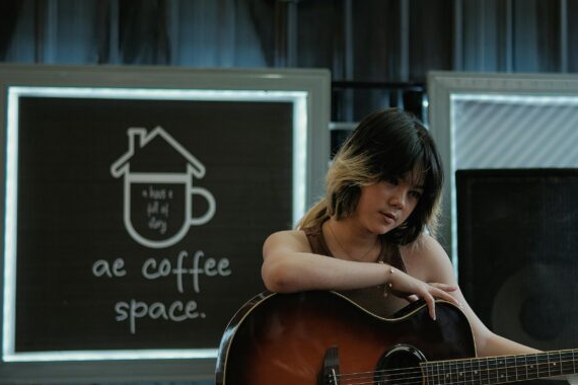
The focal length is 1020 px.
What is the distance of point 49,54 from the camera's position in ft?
10.5

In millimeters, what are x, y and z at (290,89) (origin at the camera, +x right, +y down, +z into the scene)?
(5, -317, 3149)

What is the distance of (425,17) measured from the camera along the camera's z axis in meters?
3.37

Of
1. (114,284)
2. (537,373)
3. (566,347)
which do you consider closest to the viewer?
(537,373)

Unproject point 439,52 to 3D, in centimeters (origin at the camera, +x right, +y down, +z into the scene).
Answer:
(50, -47, 337)

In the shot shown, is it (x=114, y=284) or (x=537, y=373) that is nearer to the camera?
(x=537, y=373)

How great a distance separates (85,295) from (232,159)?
60 centimetres

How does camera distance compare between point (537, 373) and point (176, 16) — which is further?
point (176, 16)

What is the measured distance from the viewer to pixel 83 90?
3109 mm

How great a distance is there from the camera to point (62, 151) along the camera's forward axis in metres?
3.10

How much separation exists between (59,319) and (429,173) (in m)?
1.53

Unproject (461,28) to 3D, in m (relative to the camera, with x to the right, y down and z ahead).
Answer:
(0.58, -0.55, 3.38)

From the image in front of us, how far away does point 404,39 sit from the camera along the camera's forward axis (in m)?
3.35

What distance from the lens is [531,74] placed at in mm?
3245

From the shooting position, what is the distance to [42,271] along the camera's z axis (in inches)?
121

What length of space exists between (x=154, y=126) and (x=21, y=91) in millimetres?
403

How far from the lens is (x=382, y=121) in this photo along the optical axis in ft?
6.37

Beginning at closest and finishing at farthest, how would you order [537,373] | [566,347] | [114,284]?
[537,373] → [566,347] → [114,284]

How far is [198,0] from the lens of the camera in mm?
3261

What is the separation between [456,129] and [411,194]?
1350 millimetres

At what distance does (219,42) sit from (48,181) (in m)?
0.69

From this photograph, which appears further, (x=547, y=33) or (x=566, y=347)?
(x=547, y=33)

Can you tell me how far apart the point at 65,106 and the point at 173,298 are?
66cm
